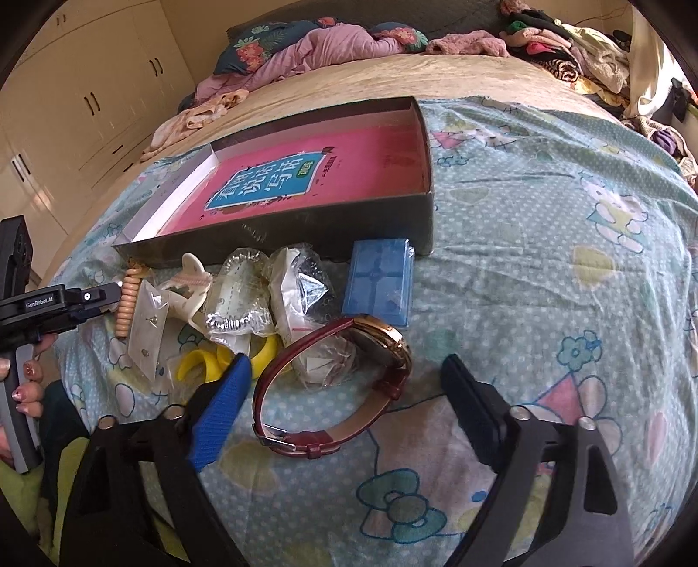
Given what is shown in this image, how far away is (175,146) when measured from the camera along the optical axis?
2.234ft

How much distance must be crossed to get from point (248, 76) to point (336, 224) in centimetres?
150.3

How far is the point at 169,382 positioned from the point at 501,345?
0.20 metres

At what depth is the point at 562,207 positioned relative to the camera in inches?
5.47

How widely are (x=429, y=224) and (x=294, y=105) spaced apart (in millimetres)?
538

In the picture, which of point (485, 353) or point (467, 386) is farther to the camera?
point (485, 353)

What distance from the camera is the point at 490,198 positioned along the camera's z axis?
0.16 metres

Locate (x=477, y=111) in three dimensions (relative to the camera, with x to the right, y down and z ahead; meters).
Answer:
(0.174, -0.233, 0.268)

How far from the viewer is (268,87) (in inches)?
38.72

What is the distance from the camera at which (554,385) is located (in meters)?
0.09

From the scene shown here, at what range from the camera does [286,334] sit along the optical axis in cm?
12.5

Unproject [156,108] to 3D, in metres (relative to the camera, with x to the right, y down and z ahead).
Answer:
(-1.771, -1.656, 1.592)

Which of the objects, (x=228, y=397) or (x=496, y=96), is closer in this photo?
(x=228, y=397)

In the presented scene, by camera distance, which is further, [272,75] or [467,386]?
[272,75]

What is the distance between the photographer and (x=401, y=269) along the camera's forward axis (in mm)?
126

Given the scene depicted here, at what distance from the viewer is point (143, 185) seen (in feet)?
1.46

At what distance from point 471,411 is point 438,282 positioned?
77mm
